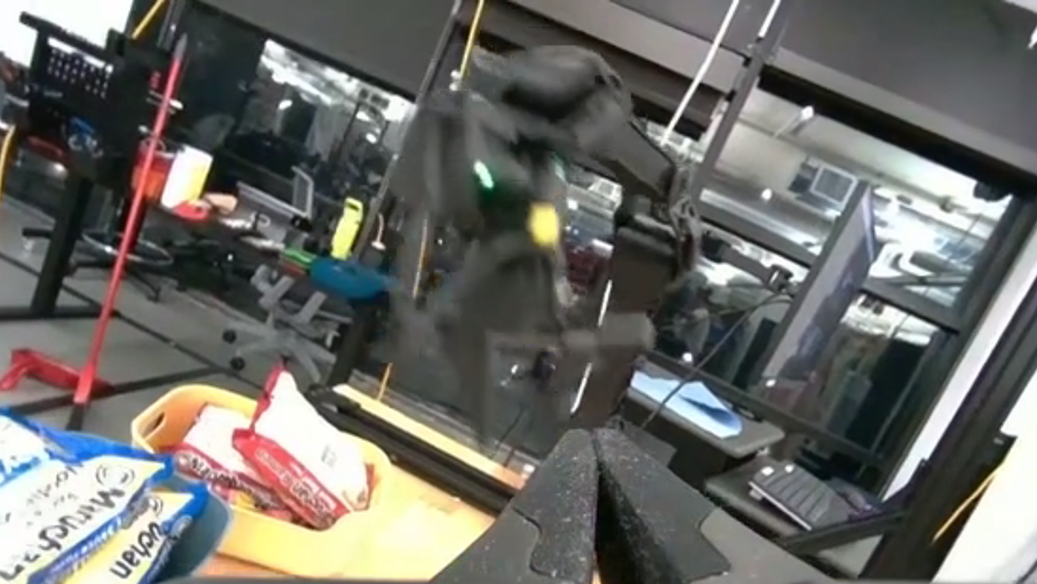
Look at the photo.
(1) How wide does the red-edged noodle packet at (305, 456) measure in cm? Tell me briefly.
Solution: My estimate is 7.4 cm.
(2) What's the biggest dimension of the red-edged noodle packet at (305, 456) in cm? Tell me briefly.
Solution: About 11.7 cm.
